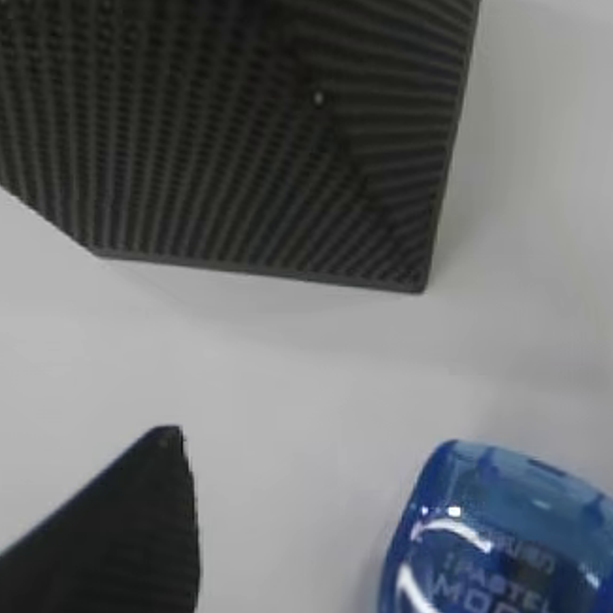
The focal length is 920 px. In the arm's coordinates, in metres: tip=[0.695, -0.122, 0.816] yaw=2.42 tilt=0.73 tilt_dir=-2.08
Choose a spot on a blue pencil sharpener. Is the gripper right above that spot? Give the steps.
Blue pencil sharpener: at (513, 612)
Where the gripper would land: (450, 464)
Gap right in the image ≈ 0.010 m
Gap up in the image ≈ -0.022 m
Image right, in the arm's axes = (cos(yaw), sin(yaw)) = (cos(2.42), sin(2.42)) = (-0.751, 0.661)
Image up, in the arm's axes = (-sin(yaw), cos(yaw)) = (-0.661, -0.751)
Move = gap right × image right + gap up × image up = 0.010 × (-0.751, 0.661) + (-0.022) × (-0.661, -0.751) = (0.007, 0.023) m
New position = tip + move = (0.695, -0.122) + (0.007, 0.023) = (0.702, -0.099) m
Distance to move = √(0.007² + 0.023²) = 0.024 m
Lined up (within 0.02 m)? 0.024 ≥ 0.02, so no
